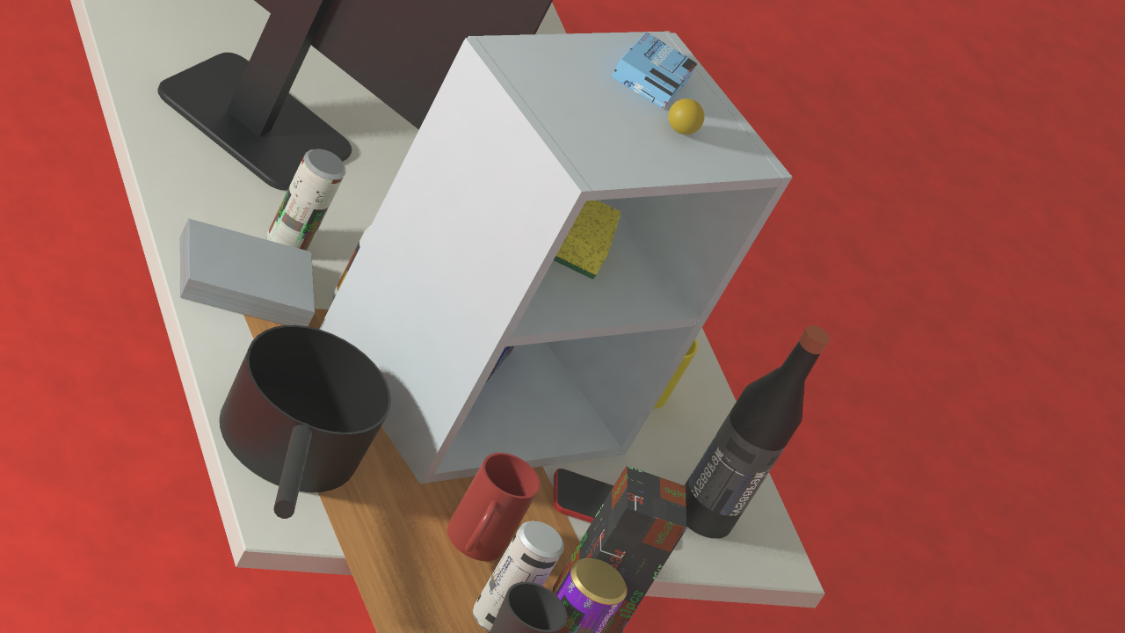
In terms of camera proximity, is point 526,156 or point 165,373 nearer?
point 526,156

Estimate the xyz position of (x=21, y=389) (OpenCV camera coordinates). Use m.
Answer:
(-0.756, 0.103, 4.249)

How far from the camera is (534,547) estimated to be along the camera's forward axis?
3.227 meters

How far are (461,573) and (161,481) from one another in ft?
3.225

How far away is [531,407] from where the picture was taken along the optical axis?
360.6 centimetres

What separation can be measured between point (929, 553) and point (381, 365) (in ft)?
5.327

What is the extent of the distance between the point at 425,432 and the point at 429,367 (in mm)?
74

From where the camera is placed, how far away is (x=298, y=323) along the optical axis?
3549 millimetres

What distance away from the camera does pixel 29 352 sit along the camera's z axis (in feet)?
14.154

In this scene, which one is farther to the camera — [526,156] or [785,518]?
[785,518]

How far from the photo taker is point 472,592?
3341 millimetres

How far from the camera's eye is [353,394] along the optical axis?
11.273ft

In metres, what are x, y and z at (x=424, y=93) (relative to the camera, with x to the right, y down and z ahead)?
(-0.166, -0.269, 3.669)

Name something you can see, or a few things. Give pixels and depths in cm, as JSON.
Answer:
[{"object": "can", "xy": [519, 567], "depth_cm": 324.2}, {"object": "box", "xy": [634, 534], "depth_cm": 325.9}]

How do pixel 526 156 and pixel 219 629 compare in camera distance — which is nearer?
pixel 526 156

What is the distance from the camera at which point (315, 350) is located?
11.245ft

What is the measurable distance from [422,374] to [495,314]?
0.154 metres

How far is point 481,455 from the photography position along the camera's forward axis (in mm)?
3499
